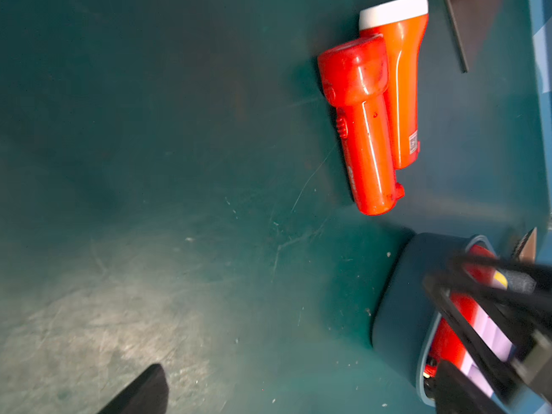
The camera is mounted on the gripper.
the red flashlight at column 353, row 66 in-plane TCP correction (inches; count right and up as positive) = (1.3, 3.1)
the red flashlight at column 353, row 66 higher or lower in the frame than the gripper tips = higher
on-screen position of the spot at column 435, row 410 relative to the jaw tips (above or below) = below
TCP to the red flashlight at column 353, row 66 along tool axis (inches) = 4.9
